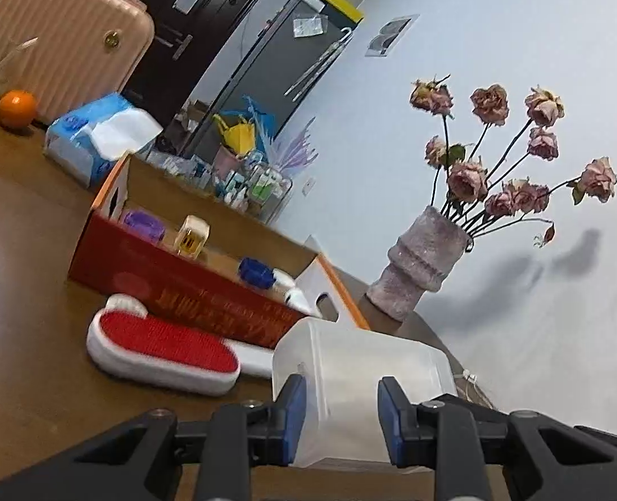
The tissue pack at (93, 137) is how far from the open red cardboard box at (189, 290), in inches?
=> Approximately 10.5 in
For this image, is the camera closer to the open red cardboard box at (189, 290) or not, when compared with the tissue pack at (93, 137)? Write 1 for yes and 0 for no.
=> 1
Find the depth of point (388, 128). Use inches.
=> Approximately 70.8 in
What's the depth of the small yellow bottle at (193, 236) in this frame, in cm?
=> Approximately 51.7 cm
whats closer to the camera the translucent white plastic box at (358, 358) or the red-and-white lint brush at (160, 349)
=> The translucent white plastic box
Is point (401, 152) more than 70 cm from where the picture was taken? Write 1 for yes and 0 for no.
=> 1
